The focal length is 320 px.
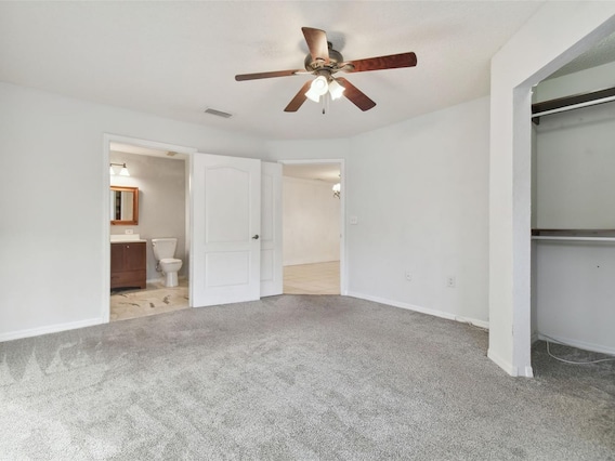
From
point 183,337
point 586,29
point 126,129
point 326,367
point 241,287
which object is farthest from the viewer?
point 241,287

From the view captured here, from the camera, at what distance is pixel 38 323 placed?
3134 millimetres

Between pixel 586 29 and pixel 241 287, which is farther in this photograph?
pixel 241 287

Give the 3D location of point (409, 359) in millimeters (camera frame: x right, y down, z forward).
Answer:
(786, 989, 2391)

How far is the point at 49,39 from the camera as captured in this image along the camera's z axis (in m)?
2.29

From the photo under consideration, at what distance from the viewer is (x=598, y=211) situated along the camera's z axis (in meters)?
2.49

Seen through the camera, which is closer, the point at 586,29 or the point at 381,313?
the point at 586,29

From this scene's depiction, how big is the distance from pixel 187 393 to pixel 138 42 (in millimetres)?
2404

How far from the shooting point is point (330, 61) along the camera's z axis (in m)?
2.13

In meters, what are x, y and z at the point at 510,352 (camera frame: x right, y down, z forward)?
(1.40, 0.84, 2.12)

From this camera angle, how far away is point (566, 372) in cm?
213

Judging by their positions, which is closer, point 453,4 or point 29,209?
point 453,4

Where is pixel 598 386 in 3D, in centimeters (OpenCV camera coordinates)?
(184, 99, 193)

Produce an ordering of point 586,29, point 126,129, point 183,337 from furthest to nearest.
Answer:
point 126,129 → point 183,337 → point 586,29

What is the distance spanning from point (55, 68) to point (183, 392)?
9.13ft

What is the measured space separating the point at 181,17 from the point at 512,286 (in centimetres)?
279

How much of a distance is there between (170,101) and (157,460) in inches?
124

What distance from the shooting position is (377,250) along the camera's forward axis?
4295mm

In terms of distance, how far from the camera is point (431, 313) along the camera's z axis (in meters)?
3.62

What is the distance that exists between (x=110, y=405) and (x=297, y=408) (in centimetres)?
105

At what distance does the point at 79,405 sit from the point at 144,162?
15.9ft

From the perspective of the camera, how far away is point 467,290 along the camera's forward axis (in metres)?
3.31

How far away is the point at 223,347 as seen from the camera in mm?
2695
